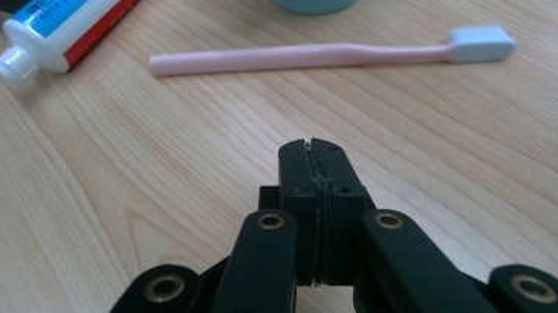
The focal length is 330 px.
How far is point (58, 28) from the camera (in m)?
0.188
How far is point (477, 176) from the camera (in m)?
0.138
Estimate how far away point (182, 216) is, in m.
0.149
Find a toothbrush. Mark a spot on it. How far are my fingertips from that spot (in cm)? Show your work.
Where the fingertips would meet: at (305, 167), depth ~ 11.2 cm
Toothbrush: at (323, 55), depth ~ 17.6 cm
Forward = object depth - fingertip depth = 17.6 - 11.2 = 6.4 cm
Right of the fingertips ~ 1.4 cm
Down from the fingertips ~ -5.5 cm
Total distance = sqrt(forward**2 + right**2 + down**2) = sqrt(6.4**2 + 1.4**2 + (-5.5)**2) = 8.6 cm
